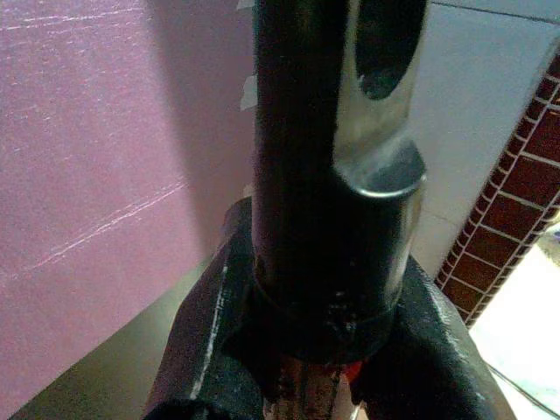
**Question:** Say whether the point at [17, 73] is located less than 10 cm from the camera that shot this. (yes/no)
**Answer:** No

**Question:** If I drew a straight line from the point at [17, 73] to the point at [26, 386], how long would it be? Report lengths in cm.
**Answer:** Approx. 29.8 cm

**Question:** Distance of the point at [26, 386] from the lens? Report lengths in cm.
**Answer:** Approx. 35.0 cm

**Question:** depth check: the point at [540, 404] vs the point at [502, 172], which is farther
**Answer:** The point at [540, 404]

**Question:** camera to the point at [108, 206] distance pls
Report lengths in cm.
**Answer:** Approx. 34.0 cm

